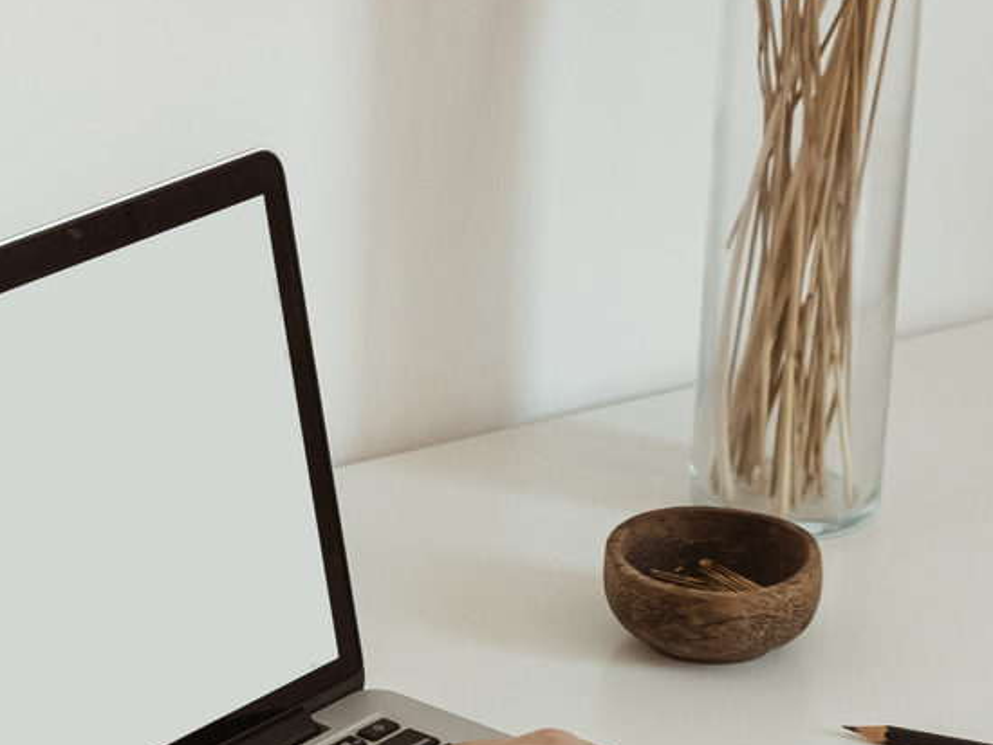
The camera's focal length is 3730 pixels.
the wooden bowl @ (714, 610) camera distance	1.38 meters.
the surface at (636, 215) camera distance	1.63 meters.
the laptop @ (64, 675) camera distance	1.27 meters.
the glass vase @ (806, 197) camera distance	1.47 meters.
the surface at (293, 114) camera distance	1.52 meters.
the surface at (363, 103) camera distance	1.54 meters.
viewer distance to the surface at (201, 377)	1.32 meters.
